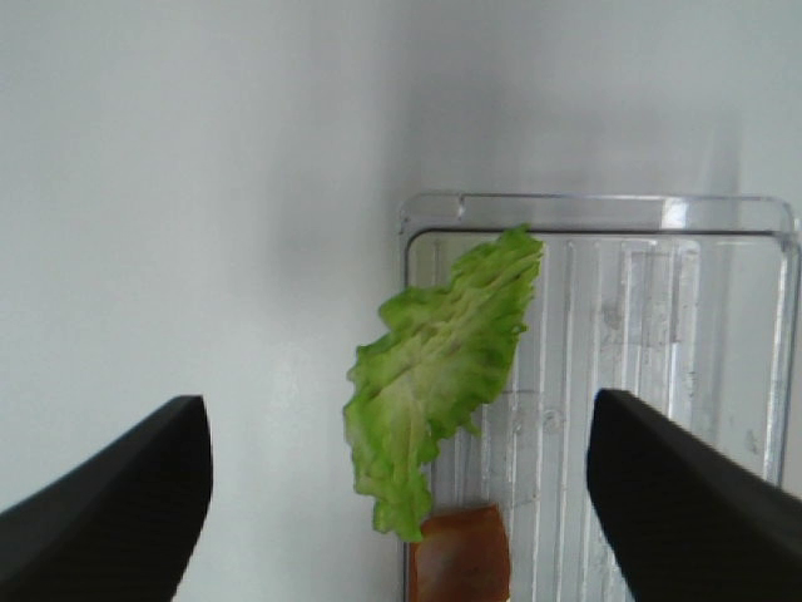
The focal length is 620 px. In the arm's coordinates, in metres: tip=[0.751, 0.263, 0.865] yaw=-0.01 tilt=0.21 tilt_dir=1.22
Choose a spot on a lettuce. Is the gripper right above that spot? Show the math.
Lettuce: pixel (441, 363)
Where the gripper would land: (383, 364)
Gap right in the image ≈ 0.026 m
Gap up in the image ≈ -0.020 m
Image right, in the arm's axes = (cos(yaw), sin(yaw)) = (cos(-0.01), sin(-0.01)) = (1.000, -0.010)
Image up, in the arm's axes = (-sin(yaw), cos(yaw)) = (0.010, 1.000)
Move = gap right * image right + gap up * image up = 0.026 * (1.000, -0.010) + (-0.020) * (0.010, 1.000) = (0.026, -0.020) m
Target = tip + move = (0.751, 0.263) + (0.026, -0.020) = (0.777, 0.243) m
Length of the move = sqrt(0.026^2 + (-0.020)^2) = 0.033 m
Lined up (within 0.02 m)? 0.033 >= 0.02, so no
